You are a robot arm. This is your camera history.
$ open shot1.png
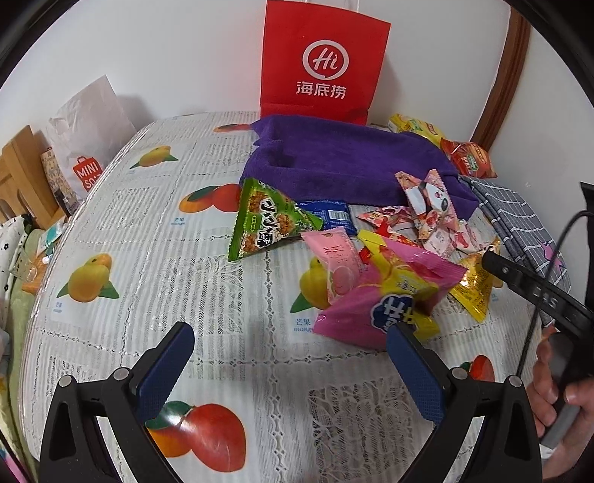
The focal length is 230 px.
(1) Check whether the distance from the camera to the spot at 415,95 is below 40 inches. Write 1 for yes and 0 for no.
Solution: 1
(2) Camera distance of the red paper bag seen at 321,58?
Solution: 12.6 inches
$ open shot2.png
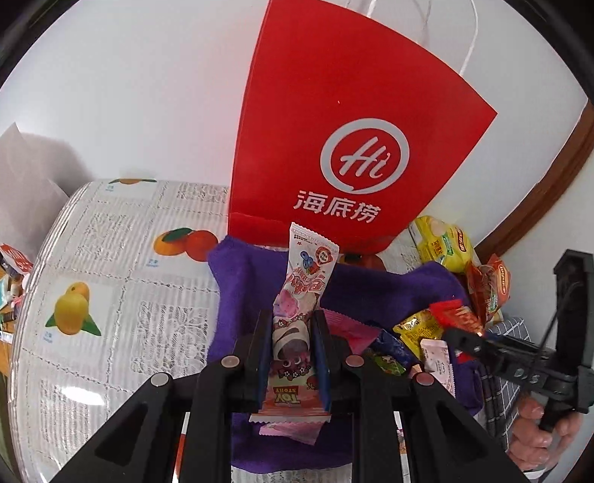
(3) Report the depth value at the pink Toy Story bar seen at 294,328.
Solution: 4.1 inches
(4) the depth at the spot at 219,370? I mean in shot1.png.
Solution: 5.4 inches
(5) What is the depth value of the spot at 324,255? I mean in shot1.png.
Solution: 7.5 inches
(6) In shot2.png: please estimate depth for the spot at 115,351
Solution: 6.1 inches
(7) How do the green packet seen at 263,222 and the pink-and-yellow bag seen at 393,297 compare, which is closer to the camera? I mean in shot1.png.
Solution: the pink-and-yellow bag
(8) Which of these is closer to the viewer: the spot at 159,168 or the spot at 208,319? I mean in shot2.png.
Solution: the spot at 208,319
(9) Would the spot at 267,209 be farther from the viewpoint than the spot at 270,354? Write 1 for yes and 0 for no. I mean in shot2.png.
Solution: 1
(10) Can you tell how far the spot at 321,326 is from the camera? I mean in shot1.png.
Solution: 6.3 inches
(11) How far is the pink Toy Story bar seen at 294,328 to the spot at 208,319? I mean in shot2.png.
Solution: 5.7 inches
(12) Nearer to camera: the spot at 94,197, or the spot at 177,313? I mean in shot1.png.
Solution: the spot at 177,313
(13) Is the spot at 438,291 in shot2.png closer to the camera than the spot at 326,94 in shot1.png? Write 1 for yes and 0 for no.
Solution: 1
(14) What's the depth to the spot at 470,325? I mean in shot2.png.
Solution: 6.9 inches
